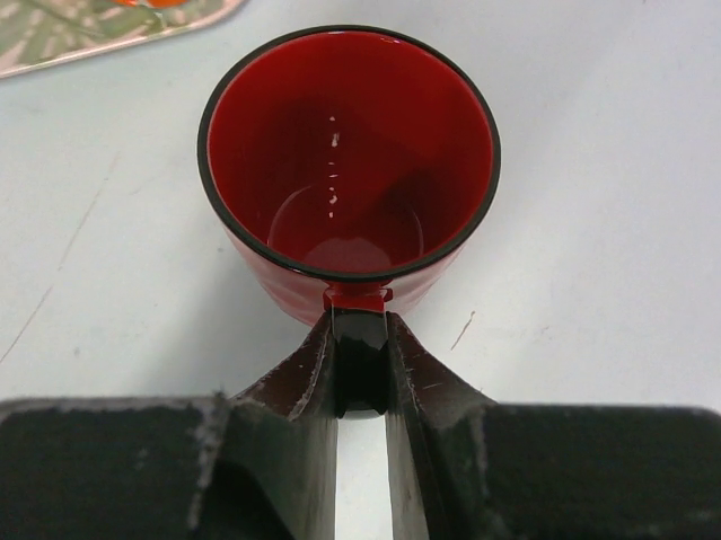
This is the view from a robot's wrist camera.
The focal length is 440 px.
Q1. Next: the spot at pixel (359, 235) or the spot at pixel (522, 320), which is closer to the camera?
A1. That would be the spot at pixel (359, 235).

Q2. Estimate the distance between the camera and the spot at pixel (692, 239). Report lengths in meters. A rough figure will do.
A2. It's roughly 0.27 metres from the lens.

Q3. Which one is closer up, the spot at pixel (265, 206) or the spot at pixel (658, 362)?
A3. The spot at pixel (265, 206) is nearer.

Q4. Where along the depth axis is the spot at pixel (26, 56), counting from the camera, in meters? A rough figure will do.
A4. Close to 0.22 metres.

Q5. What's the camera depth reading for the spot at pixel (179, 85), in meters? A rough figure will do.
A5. I'd say 0.23 metres.

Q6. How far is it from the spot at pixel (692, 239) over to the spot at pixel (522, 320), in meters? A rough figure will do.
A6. That's roughly 0.12 metres.

